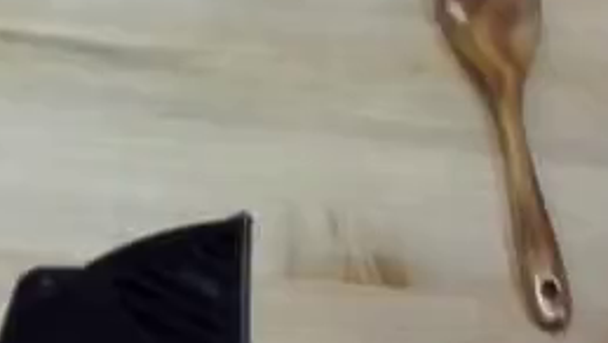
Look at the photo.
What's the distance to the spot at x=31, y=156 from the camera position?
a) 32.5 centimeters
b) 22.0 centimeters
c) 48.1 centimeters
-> c
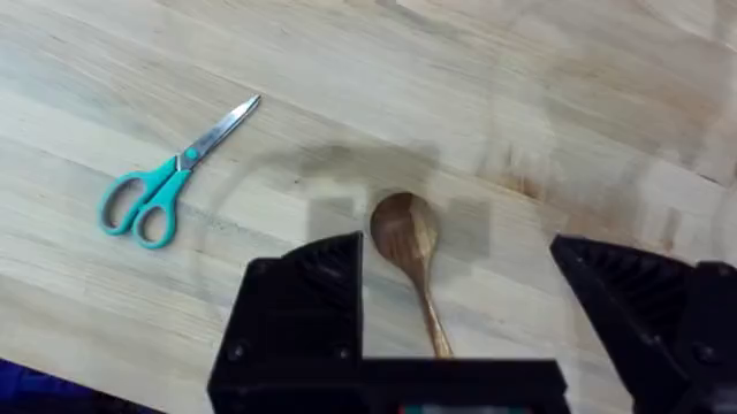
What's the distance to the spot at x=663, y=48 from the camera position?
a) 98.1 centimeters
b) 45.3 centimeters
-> b
